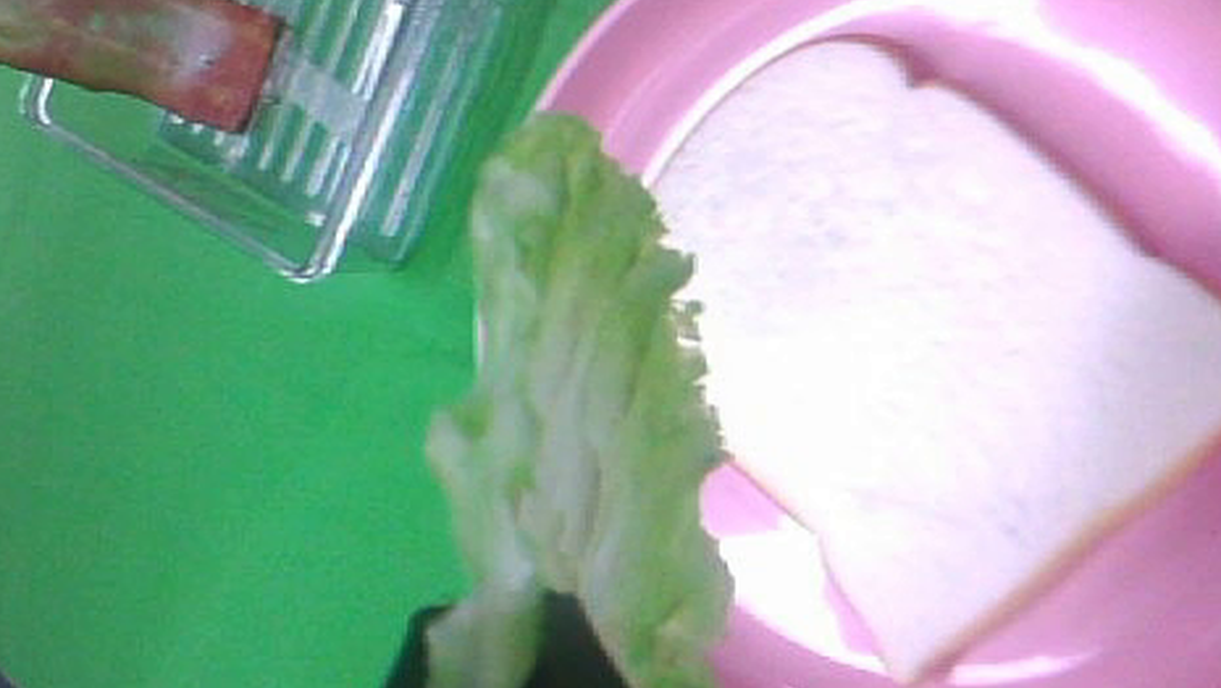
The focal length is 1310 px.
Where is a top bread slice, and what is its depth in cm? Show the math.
Location: (959, 376)
Edge pixels: (749, 77), (1101, 528)
Apparent size = sqrt((1101 - 749)^2 + (528 - 77)^2) = 572 px
True size: about 13.4 cm
Distance from the camera = focal length * true size / apparent size = 1310 * 13.4 / 572 = 30.7 cm
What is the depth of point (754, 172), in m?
0.325
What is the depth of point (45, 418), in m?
0.488
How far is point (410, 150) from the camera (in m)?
0.402
